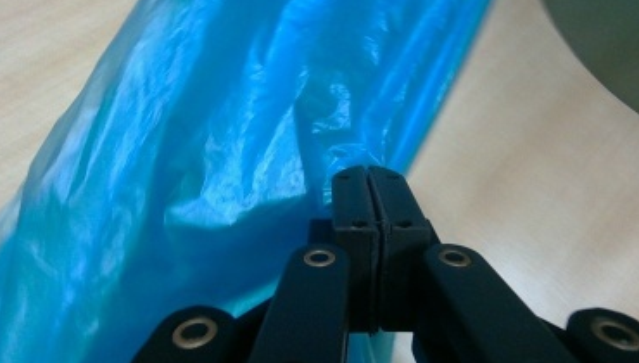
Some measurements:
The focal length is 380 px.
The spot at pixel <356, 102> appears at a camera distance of 4 inches.
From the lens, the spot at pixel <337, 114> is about 4 inches away.
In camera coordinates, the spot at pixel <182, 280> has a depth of 3 inches.
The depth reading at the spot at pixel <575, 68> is 5 inches.
